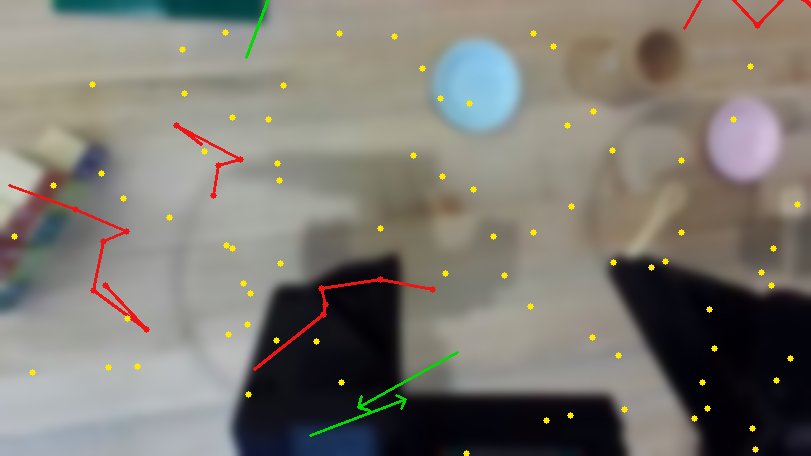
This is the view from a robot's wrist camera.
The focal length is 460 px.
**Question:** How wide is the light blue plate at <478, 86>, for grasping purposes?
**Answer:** 0.080 m or so.

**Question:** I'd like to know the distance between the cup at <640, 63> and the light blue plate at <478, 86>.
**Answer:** My estimate is 0.148 m.

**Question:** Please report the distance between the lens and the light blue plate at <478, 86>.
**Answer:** It's roughly 0.416 m from the lens.

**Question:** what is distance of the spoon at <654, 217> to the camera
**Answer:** 0.447 m from the camera.

